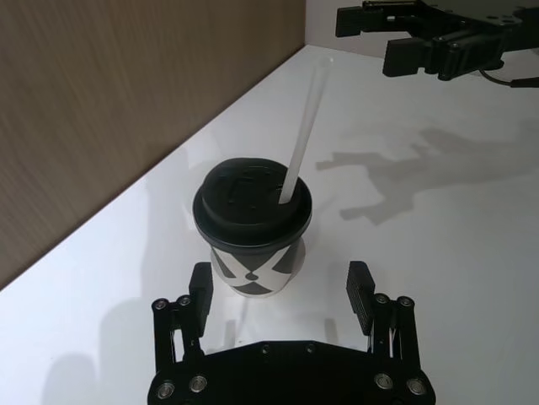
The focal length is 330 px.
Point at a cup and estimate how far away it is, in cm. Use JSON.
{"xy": [251, 232], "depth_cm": 22.5}
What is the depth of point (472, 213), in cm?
36.1
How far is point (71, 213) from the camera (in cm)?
35.2
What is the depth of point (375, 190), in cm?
39.5
